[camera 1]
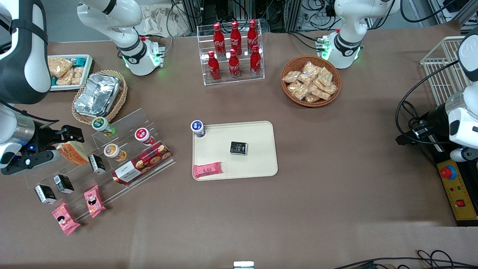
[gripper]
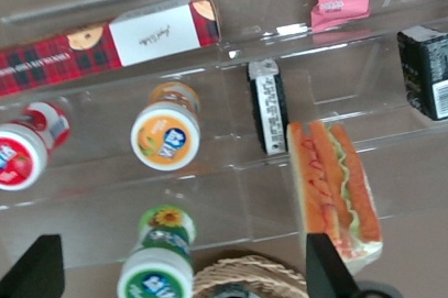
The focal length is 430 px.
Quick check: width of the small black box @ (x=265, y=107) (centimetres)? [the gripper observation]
2.8
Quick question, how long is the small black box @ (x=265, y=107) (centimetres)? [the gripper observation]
8.3
